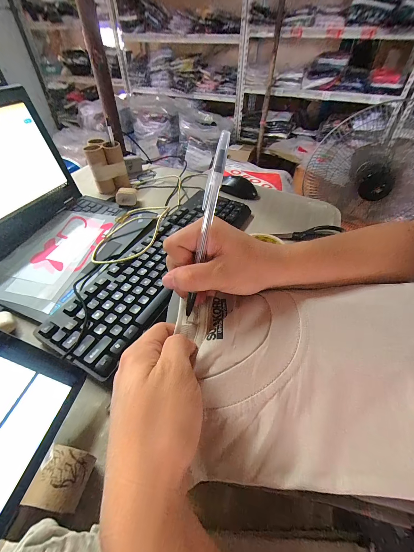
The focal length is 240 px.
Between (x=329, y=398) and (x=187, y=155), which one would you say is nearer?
(x=329, y=398)

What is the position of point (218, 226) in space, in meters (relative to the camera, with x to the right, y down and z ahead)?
(0.009, -0.042, 0.200)

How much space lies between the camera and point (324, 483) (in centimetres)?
15.3

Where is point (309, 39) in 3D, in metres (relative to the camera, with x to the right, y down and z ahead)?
(0.685, -1.577, 1.579)

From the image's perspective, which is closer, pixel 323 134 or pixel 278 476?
pixel 278 476

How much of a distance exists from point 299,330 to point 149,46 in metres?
2.436

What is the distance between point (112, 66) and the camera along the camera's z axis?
1921 mm

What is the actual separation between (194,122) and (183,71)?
37.8cm

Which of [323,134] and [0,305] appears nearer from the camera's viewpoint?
[0,305]

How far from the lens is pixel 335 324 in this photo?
0.199m

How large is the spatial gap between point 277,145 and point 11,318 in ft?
7.851

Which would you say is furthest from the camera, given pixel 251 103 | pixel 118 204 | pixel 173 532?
pixel 251 103

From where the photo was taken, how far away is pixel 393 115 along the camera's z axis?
1.721 metres

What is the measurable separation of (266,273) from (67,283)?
33.7 centimetres

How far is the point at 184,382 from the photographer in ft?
0.471

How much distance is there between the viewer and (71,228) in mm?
481

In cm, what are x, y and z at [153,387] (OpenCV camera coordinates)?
(-3.2, 6.6, 14.0)

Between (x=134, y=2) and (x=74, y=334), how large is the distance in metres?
2.205

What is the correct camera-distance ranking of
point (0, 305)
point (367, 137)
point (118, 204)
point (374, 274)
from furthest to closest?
point (367, 137)
point (118, 204)
point (0, 305)
point (374, 274)

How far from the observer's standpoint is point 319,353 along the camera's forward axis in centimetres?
18.2

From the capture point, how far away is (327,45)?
1.682 metres

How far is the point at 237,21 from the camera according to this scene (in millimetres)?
1390

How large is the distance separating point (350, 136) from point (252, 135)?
78.4 centimetres
